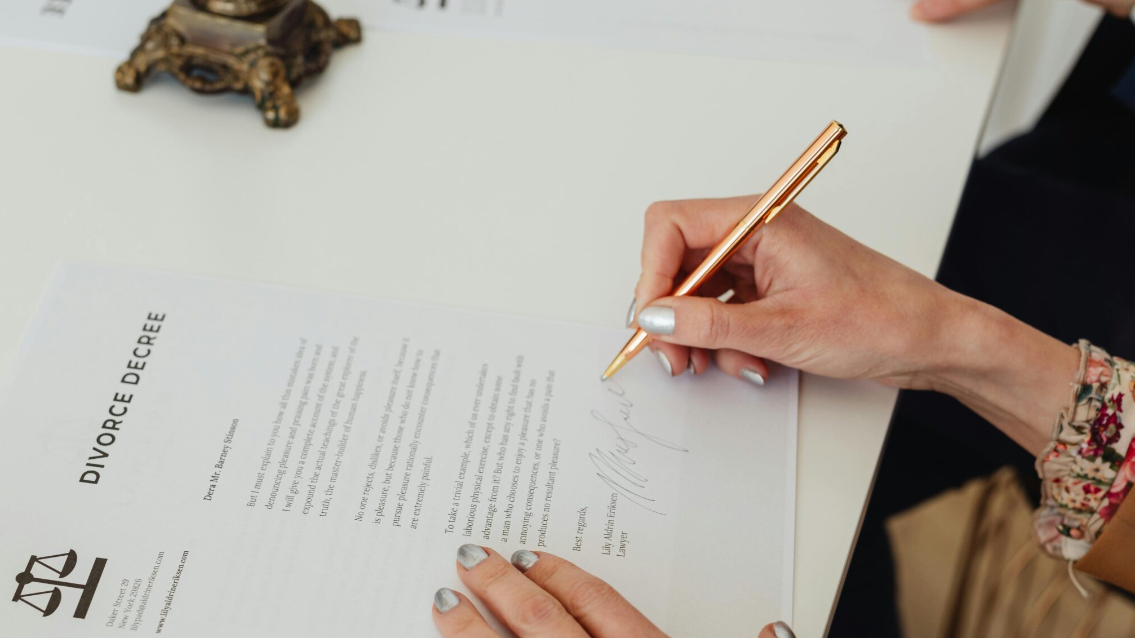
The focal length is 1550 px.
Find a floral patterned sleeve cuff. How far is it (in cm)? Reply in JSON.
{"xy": [1098, 448], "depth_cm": 54.8}
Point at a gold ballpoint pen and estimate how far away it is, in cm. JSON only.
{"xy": [747, 226], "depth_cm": 52.1}
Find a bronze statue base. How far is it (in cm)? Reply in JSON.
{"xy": [241, 52], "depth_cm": 62.7}
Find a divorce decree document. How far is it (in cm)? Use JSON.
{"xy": [337, 487], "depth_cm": 49.8}
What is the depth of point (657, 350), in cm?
53.4
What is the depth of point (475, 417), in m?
0.518
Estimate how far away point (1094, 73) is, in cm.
82.6
